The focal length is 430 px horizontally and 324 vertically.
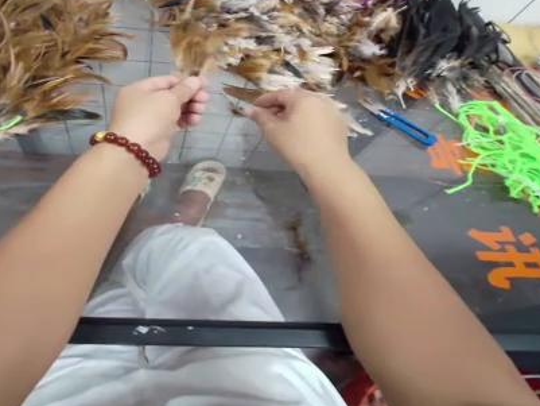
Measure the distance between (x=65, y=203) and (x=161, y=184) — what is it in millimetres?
903

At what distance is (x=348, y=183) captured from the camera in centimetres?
34.6

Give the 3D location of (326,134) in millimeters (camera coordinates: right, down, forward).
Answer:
(47, -76, 362)

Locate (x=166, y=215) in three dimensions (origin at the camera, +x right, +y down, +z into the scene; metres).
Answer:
(-0.265, 0.039, 1.105)

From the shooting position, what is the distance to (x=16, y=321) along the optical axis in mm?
241

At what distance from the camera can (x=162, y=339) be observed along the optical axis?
32.3 centimetres

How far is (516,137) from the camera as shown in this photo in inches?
19.33

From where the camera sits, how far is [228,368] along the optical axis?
1.654ft

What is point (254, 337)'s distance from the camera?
1.124 ft

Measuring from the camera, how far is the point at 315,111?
1.195 ft

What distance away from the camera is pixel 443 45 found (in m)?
0.516

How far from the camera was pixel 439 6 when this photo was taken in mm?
528

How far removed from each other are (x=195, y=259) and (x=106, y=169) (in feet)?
1.228

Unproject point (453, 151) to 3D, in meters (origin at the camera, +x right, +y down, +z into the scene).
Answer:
(0.196, -0.078, 0.494)
